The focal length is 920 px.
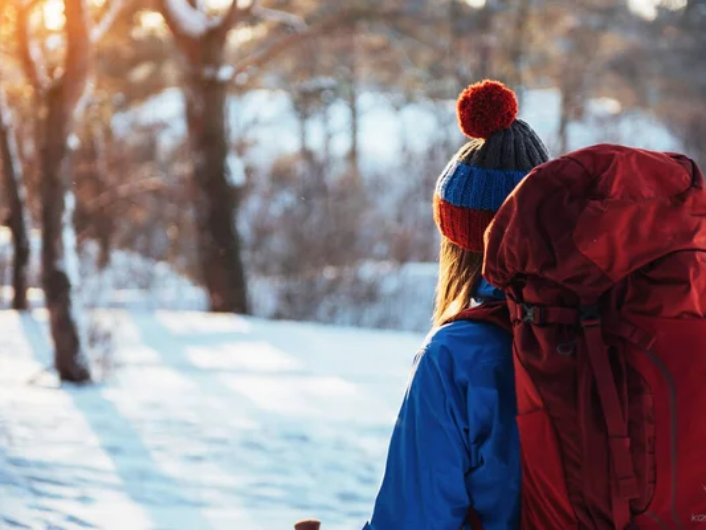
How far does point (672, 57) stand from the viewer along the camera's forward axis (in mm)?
20718

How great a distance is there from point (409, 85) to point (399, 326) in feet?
20.9

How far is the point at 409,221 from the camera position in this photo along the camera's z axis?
1873 centimetres

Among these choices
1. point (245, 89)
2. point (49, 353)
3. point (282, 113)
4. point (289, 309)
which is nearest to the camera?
point (49, 353)

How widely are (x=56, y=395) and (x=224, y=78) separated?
5690 millimetres

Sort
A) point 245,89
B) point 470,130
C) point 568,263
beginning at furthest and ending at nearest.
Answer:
point 245,89 → point 470,130 → point 568,263

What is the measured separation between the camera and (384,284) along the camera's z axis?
1499 centimetres

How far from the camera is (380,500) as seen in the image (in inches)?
55.1

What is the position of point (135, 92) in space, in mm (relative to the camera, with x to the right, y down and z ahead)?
(-4310, -3431, 18409)

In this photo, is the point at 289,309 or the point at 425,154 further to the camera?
the point at 425,154

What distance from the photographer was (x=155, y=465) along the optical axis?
4.52 meters

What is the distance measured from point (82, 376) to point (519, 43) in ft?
45.3

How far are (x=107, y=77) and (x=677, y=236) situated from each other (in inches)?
655

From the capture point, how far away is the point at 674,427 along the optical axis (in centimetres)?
119

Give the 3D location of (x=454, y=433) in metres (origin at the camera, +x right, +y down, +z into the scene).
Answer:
(0.15, 0.24, 1.33)

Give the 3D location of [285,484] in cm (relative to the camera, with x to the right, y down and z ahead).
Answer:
(-31, 101, 428)

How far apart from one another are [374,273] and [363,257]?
102 centimetres

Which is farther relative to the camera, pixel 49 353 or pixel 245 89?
pixel 245 89

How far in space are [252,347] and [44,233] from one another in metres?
2.52

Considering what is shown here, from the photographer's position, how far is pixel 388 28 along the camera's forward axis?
48.7 feet

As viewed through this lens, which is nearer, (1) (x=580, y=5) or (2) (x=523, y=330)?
(2) (x=523, y=330)

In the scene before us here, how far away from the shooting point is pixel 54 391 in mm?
6425

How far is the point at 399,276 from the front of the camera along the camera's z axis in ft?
49.0
